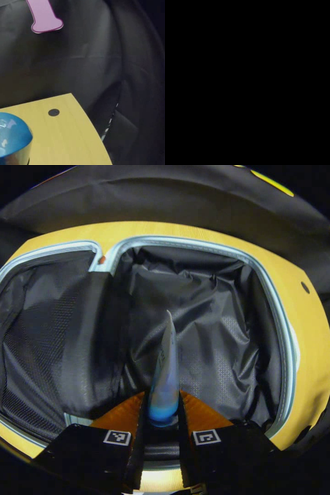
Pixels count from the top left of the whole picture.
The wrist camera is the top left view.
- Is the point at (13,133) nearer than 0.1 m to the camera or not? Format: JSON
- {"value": true}
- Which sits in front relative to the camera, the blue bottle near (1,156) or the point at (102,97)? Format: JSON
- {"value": "blue bottle near (1,156)"}
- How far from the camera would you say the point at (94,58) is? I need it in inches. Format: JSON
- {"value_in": 32.0}
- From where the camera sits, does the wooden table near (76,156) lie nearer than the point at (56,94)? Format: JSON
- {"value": true}
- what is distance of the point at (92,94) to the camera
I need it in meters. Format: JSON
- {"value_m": 0.890}
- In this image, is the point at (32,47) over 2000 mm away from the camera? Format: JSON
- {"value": false}
